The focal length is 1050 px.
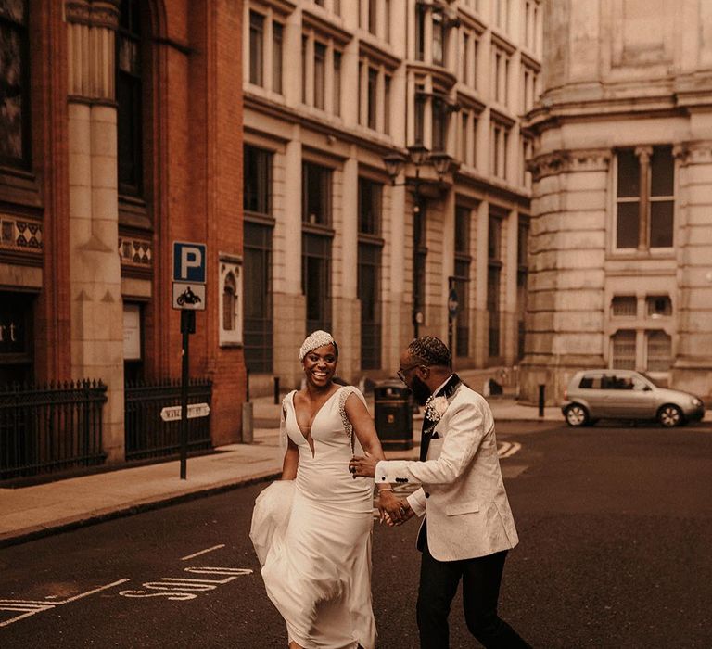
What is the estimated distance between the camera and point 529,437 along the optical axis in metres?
22.7

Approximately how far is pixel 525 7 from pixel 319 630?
57.3 metres

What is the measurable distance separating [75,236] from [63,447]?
9.77ft

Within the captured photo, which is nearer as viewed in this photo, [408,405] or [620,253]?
[408,405]

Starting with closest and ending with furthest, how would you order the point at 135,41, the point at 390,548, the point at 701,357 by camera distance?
the point at 390,548, the point at 135,41, the point at 701,357

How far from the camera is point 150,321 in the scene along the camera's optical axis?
17.4 meters

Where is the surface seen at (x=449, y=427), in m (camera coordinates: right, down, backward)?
(0.46, 0.51, -5.21)

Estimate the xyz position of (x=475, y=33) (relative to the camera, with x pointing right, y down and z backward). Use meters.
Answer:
(5.90, -14.39, -52.22)

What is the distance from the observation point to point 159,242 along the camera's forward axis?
57.0 feet

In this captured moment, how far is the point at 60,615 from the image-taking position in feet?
24.6

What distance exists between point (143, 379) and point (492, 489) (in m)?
12.8

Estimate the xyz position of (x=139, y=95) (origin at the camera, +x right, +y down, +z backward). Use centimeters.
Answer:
(-360, -381, -1753)

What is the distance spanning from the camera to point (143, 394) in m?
16.2

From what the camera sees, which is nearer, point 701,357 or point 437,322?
point 701,357

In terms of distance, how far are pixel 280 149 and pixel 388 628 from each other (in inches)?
1159

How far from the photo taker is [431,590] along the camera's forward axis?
527 centimetres

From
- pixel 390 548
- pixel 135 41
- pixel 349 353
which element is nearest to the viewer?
pixel 390 548

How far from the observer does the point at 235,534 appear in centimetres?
1064

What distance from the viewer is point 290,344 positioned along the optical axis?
35.8 meters

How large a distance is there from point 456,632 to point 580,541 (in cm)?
341

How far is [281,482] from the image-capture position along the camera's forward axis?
6098mm

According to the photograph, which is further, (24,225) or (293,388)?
(293,388)

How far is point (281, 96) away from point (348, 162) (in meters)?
5.13
